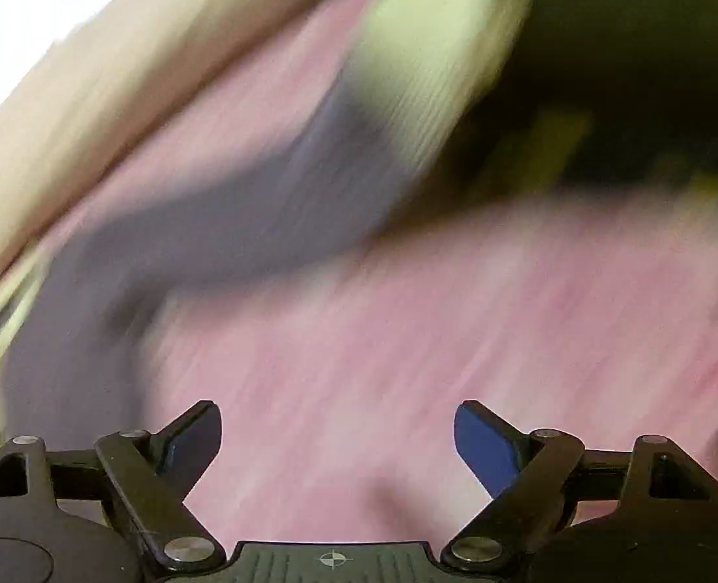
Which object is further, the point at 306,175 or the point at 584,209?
the point at 306,175

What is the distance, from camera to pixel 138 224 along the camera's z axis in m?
0.423

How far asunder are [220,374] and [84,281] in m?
0.217

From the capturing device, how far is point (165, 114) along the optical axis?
1.797 ft

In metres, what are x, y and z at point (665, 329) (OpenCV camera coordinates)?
(0.144, 0.017, 0.198)

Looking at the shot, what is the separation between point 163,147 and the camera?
501 millimetres

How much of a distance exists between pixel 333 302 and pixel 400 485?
0.115 meters

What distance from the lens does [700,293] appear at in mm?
197

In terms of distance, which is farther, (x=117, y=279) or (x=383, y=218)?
(x=117, y=279)

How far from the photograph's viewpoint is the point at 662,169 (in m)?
0.225

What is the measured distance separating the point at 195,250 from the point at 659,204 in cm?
31.0

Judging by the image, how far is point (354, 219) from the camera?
29.5 centimetres

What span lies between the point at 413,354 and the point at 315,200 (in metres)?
0.115

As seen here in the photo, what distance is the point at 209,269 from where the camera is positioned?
0.338 meters

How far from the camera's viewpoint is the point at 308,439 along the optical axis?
0.244 meters

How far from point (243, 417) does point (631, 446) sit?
0.202 meters

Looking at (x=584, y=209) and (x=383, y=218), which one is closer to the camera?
(x=584, y=209)

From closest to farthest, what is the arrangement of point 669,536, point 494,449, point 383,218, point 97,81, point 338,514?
1. point 669,536
2. point 494,449
3. point 338,514
4. point 383,218
5. point 97,81

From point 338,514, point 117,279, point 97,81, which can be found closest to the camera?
point 338,514

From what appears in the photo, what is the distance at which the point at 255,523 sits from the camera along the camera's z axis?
8.98 inches

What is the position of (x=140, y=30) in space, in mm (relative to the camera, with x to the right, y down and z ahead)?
(-269, -329, 511)

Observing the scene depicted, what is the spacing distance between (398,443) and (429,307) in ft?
0.242

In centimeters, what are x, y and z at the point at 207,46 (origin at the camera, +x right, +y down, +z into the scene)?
(-18.1, -29.9, 52.8)
